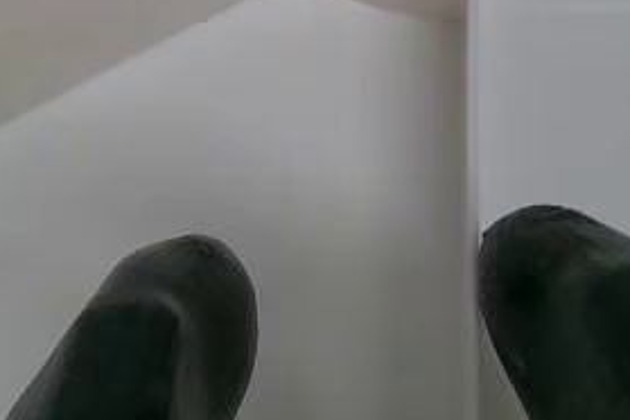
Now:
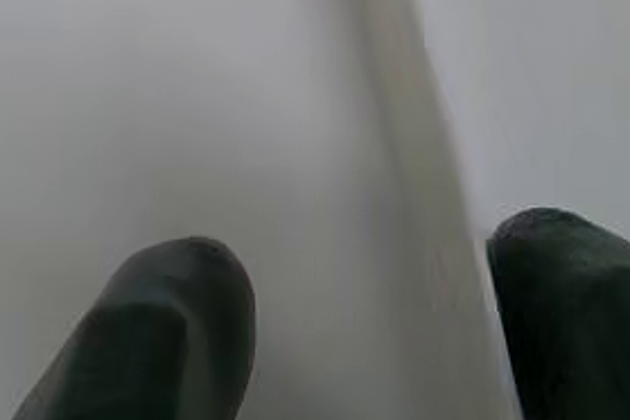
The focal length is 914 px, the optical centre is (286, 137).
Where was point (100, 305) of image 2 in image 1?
on the gripper
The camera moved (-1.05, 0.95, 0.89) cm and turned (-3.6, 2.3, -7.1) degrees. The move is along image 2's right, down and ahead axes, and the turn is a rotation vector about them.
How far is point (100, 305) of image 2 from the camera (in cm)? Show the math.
In image 1: it moves with the camera, so can't triangulate
Estimated depth ≈ 7.9 cm
